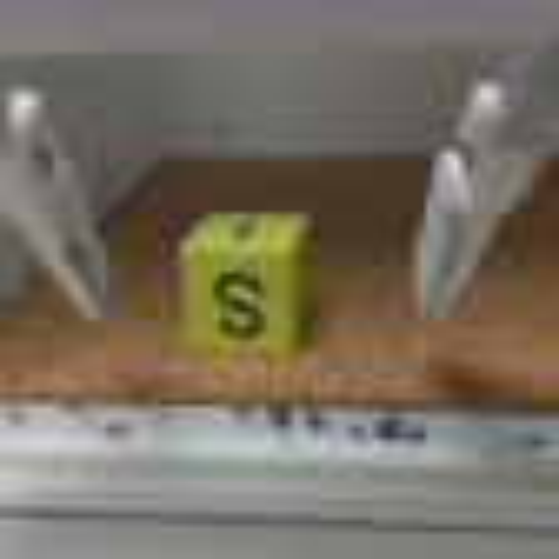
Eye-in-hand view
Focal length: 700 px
How far is it from the spot at pixel 495,449 over to the spot at pixel 256,336 in m?
=> Roughly 0.076 metres.
Does the spot at pixel 522,229 lie farther from the camera than the spot at pixel 196,196? Reply YES or NO.
=> NO
For this image, determine the depth of the yellow block. (in m)
=> Around 0.210 metres.
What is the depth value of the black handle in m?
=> I can't tell, because I don't see any black handle.
